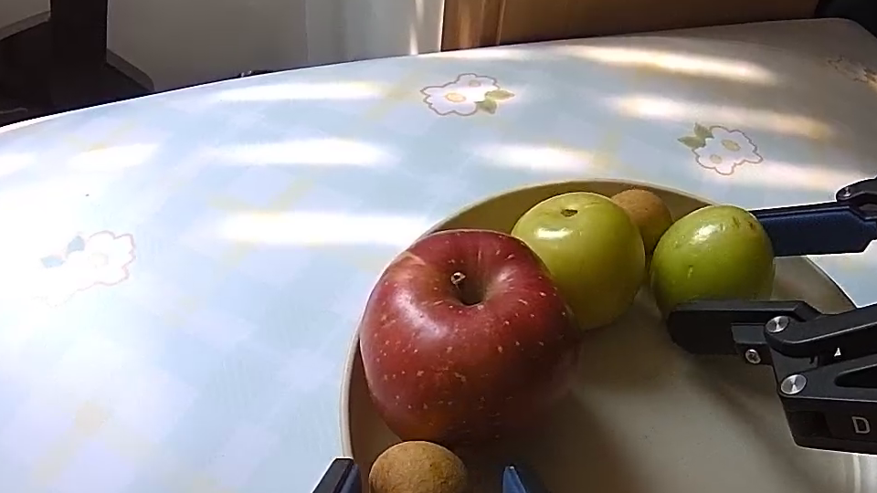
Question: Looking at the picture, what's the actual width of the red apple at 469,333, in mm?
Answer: It measures about 56 millimeters.

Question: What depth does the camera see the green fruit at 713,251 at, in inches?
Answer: Around 8.4 inches.

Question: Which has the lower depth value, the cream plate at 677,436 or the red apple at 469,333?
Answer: Should be the red apple.

